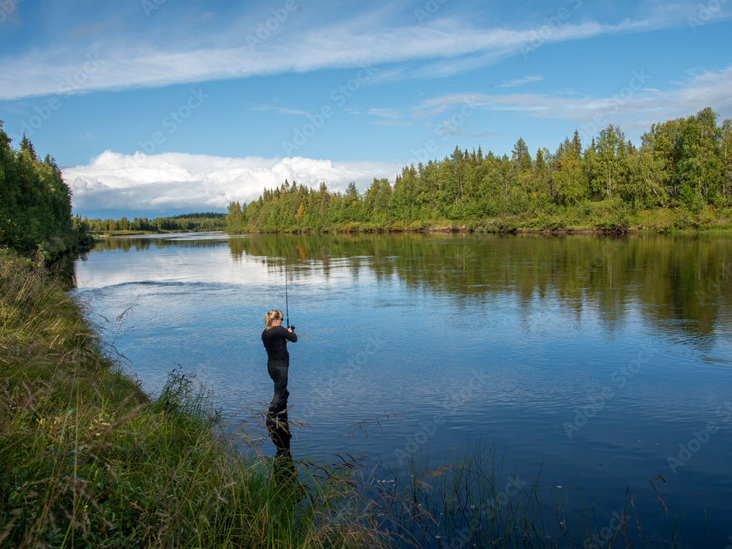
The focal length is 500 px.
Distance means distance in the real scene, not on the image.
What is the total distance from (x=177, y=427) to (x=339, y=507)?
8.46 ft

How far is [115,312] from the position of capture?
20339 millimetres

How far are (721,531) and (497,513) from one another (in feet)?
8.20

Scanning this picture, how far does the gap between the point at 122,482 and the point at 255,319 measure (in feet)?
45.9

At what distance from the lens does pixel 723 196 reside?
2715 inches

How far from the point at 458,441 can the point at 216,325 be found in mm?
11581

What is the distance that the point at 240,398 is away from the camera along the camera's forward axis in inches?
391

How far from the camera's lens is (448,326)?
15835 millimetres

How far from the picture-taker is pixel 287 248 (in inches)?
2695

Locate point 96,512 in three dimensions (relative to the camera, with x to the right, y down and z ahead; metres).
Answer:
(-2.07, 1.83, 3.91)

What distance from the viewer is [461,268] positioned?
32.1m

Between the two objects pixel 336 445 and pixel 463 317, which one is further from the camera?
pixel 463 317

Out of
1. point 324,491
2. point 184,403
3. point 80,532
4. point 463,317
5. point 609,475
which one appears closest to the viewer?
point 80,532

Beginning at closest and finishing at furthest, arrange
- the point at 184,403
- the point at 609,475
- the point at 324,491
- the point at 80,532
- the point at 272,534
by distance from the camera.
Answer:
the point at 80,532, the point at 272,534, the point at 324,491, the point at 609,475, the point at 184,403

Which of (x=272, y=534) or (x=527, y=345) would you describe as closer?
(x=272, y=534)

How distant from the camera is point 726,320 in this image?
15.0 meters

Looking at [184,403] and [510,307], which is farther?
[510,307]

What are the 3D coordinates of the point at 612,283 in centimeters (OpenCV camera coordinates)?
(1156, 45, 2331)

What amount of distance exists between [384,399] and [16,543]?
6.78 meters

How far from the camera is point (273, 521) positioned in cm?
484

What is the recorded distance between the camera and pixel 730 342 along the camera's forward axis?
506 inches

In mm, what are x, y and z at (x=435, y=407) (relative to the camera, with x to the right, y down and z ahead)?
(1282, 2460, 9286)

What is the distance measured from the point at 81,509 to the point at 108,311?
18.9m
